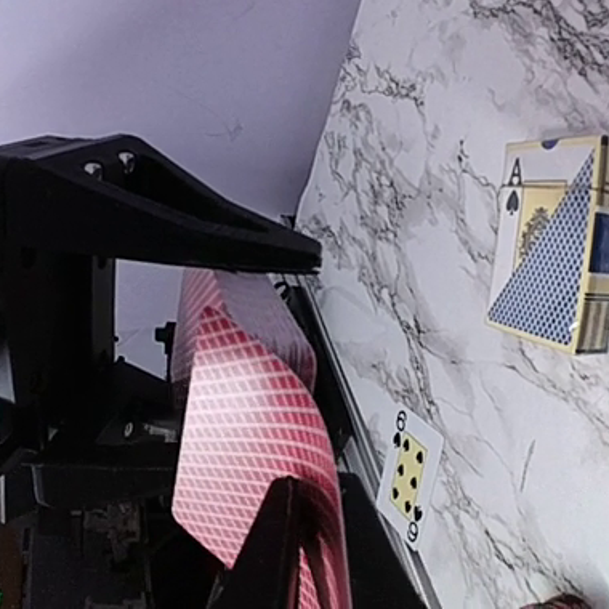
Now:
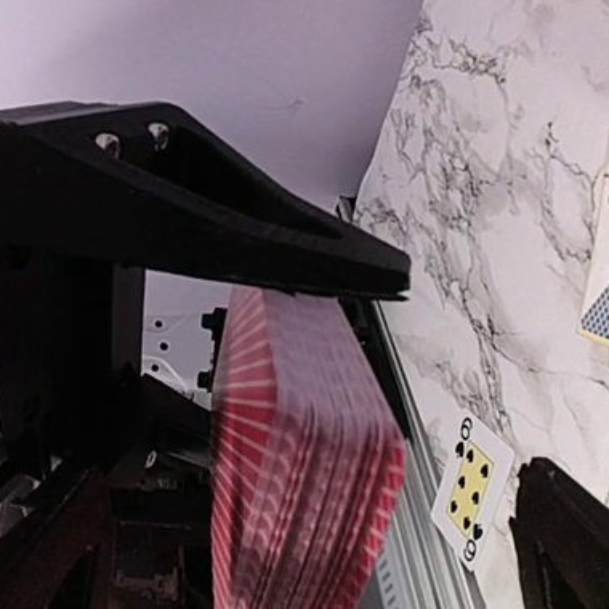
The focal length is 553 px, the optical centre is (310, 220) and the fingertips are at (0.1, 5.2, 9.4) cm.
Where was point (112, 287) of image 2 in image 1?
[92, 286]
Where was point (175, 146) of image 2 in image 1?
[139, 169]
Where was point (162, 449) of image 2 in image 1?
[137, 420]
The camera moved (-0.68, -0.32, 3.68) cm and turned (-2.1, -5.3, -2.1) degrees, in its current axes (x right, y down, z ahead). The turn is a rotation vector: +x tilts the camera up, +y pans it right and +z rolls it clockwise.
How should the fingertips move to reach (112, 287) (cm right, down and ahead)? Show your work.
Same point in image 1: (92, 286)
Lens distortion: too large to triangulate
Depth by eye ≈ 14.1 cm
Right of the camera ≈ -5.3 cm
Down from the camera ≈ 1.8 cm
From the fingertips = (right, down, depth) - fingertips = (-5.3, 1.8, 14.1) - (0.1, 5.2, 9.4) = (-5.4, -3.4, 4.7) cm
Between the fingers? no
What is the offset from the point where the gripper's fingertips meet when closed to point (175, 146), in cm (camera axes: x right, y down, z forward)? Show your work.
Same point in image 1: (139, 169)
Lens distortion: too large to triangulate
Depth by eye ≈ 12.7 cm
Right of the camera = (x - centre x) × depth / focal length = (175 - 310) × 12.7 / 553 = -3.1 cm
Down from the camera = (y - centre y) × depth / focal length = (146 - 220) × 12.7 / 553 = -1.7 cm
From the fingertips = (right, down, depth) - fingertips = (-3.1, -1.7, 12.7) - (0.1, 5.2, 9.4) = (-3.2, -6.9, 3.3) cm
Between the fingers? no
